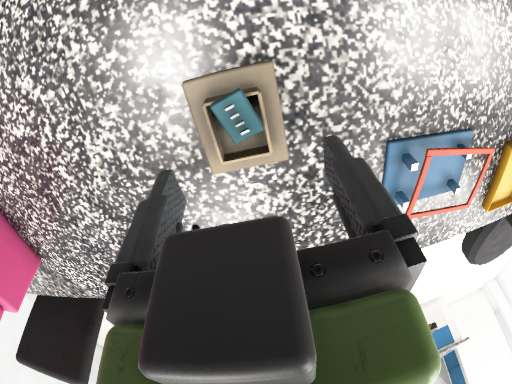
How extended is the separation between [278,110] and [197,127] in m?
0.075

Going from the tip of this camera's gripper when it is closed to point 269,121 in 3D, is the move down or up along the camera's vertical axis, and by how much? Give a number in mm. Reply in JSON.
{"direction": "up", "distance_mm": 50}

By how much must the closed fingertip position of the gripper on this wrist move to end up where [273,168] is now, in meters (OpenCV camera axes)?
(0.022, -0.011, 0.104)

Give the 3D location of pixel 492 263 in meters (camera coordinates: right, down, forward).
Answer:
(3.256, 0.984, 2.261)

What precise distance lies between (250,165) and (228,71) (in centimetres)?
9.5

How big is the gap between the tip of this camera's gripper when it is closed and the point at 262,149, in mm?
77

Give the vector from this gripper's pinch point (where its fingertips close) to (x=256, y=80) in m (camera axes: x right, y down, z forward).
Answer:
(0.004, -0.080, 0.038)

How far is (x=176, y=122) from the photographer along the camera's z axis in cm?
22.3

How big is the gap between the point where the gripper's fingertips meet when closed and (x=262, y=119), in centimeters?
8.0

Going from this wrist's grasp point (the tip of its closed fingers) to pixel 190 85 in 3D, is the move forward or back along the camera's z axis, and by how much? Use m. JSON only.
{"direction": "forward", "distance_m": 0.037}

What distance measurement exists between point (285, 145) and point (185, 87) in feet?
0.351

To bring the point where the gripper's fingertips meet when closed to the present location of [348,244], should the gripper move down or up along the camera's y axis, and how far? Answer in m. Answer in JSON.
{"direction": "down", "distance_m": 0.029}

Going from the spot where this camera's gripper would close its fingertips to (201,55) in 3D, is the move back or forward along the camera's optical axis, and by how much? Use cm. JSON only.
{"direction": "forward", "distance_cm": 2.8}

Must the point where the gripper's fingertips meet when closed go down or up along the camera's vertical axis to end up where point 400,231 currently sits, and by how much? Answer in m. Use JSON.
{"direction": "down", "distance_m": 0.028}

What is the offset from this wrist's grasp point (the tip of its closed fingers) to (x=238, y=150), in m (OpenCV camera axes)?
(-0.013, -0.026, 0.079)

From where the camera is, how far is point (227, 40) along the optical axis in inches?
7.08

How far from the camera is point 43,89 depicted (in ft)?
0.589

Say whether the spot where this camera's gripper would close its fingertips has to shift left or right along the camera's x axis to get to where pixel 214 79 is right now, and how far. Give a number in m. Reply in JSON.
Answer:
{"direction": "left", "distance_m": 0.031}

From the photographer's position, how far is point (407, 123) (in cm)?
23.3

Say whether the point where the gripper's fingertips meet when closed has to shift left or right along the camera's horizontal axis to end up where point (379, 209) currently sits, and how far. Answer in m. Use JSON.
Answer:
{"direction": "right", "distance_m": 0.052}
